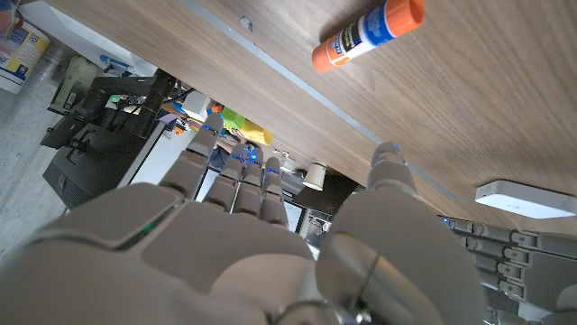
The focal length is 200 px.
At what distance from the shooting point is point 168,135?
2.012 m

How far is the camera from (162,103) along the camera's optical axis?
0.513 m

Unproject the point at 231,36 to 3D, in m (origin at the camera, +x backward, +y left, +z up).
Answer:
(-0.271, 0.072, 0.164)

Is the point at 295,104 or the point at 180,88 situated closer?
the point at 295,104

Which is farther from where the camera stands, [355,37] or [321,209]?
[321,209]

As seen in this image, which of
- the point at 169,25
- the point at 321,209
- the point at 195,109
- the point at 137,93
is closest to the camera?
the point at 169,25

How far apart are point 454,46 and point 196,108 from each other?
648 millimetres

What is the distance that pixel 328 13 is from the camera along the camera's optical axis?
0.632 feet

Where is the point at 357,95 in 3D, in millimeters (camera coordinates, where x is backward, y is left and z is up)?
(-287, -105, 96)

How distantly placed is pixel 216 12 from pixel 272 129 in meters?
0.316

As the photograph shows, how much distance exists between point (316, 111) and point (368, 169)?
27.7cm

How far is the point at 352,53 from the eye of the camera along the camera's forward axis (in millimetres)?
191

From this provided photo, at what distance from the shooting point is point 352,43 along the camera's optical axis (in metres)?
0.183

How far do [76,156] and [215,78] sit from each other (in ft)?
2.475

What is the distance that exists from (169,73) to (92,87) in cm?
30.2

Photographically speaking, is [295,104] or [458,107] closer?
[458,107]

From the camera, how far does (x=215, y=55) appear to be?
325mm

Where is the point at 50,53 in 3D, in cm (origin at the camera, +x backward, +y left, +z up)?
(-74.4, 87.2, 39.0)

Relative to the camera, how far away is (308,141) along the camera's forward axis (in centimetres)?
52.8

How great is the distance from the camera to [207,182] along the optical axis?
6.166ft

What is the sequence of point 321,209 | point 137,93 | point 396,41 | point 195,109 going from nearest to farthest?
point 396,41, point 137,93, point 195,109, point 321,209

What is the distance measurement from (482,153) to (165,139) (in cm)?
231.6

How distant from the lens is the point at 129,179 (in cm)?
63.6
